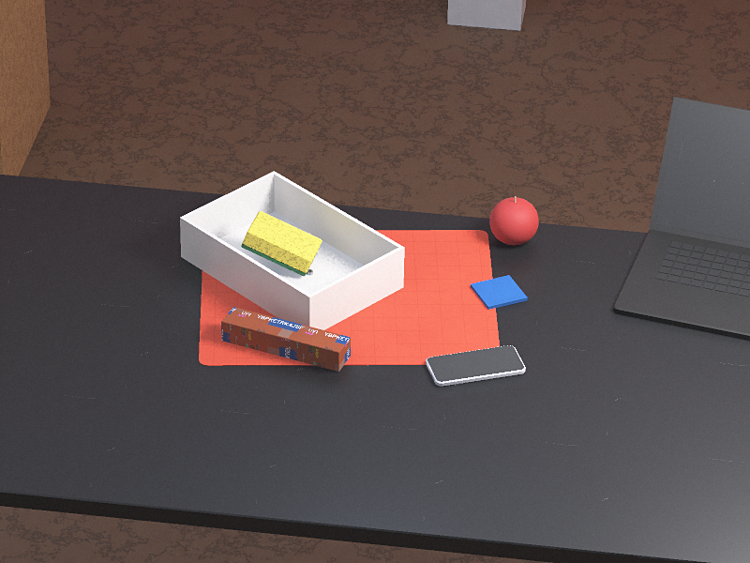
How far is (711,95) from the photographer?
21.982ft

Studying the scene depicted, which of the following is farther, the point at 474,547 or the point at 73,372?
the point at 73,372

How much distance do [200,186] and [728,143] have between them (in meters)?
1.91

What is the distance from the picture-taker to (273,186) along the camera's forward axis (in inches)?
186.87

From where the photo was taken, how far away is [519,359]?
444.0 cm

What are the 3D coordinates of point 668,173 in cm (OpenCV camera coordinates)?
(47.1, -17.4, 472.4)

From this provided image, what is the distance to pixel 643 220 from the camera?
626.7 cm

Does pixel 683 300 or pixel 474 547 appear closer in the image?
pixel 474 547

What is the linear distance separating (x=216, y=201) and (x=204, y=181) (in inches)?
67.32

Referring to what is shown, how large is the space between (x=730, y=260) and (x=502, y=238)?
36.2 centimetres

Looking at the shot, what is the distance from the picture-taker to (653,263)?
465.4 cm

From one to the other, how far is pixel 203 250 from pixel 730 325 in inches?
32.57

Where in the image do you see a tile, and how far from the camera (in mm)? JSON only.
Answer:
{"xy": [499, 292], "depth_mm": 4591}

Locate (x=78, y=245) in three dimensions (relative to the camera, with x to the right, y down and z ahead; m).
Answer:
(-0.473, -0.058, 4.694)

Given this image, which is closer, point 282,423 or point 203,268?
point 282,423

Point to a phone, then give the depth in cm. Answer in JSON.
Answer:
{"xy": [475, 365], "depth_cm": 442.6}

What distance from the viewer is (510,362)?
443.3cm

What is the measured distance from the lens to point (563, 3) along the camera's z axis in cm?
704.3

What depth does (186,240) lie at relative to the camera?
15.222 feet
